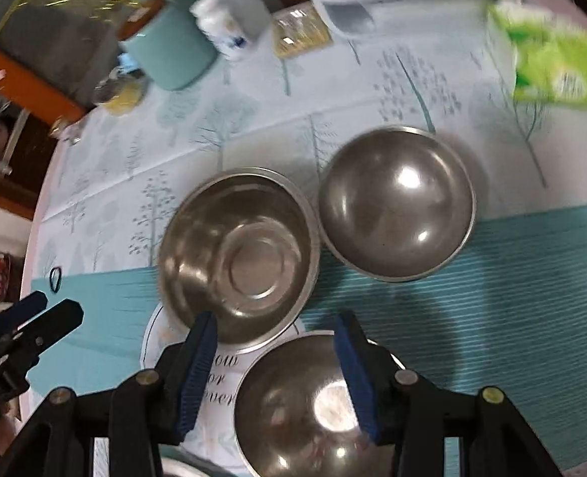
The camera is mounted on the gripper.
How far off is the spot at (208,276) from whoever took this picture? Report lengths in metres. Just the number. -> 0.280
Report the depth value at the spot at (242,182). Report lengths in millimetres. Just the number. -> 253
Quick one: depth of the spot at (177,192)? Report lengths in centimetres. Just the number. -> 34.2
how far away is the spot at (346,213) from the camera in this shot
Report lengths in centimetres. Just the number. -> 21.3
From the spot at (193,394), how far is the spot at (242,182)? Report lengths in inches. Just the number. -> 8.0
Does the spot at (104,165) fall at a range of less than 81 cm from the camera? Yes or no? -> Yes
